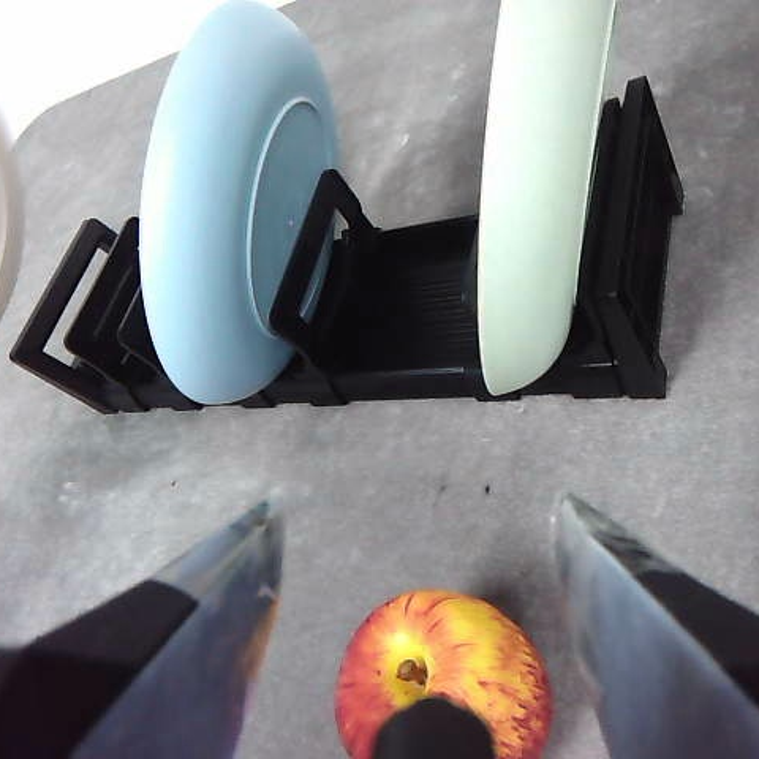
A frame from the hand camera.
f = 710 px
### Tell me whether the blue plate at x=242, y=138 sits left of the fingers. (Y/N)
Y

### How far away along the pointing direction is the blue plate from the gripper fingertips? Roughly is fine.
8 inches

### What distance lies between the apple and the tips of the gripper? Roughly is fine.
5 inches

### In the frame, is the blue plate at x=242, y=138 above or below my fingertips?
above

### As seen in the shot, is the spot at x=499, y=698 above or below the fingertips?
below

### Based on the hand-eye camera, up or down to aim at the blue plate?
up

